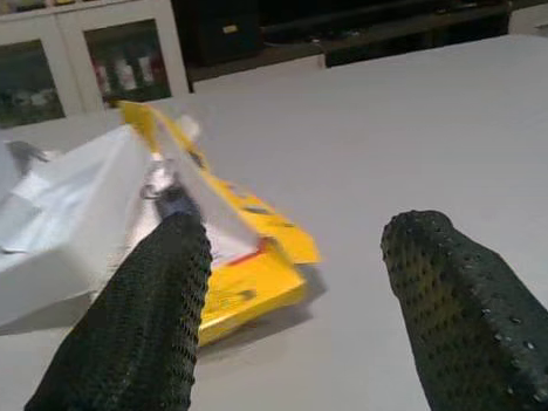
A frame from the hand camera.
**From the camera, how far is point 76,255?**
Roughly 24.7 cm from the viewpoint.

**From the camera, how far is point 232,348?**
Roughly 23.9 cm from the viewpoint.

**From the camera, how far is point 228,358?**
Roughly 23.3 cm from the viewpoint.

